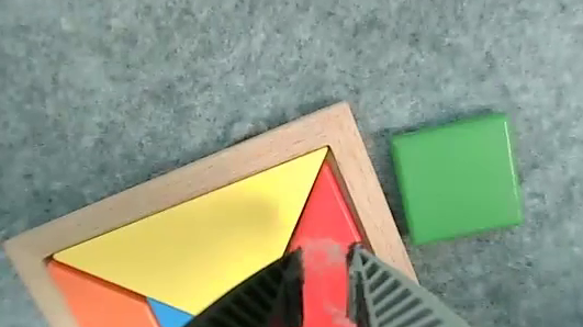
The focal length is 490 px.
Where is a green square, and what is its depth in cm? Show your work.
Position in the image: (456, 177)
Edge pixels: (397, 189), (514, 167)
Span in the image = √((514 - 397)² + (189 - 167)²) = 119 px
True span ≈ 3.6 cm
Depth = focal length × true span / span in the image = 490 × 3.6 / 119 = 14.8 cm
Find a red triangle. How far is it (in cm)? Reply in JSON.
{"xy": [328, 313], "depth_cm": 16.1}
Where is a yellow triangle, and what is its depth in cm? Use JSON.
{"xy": [206, 238], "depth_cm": 15.9}
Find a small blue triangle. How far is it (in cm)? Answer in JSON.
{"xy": [169, 315], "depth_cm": 16.6}
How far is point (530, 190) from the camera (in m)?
0.16
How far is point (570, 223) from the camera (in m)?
0.16
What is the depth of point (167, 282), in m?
0.16
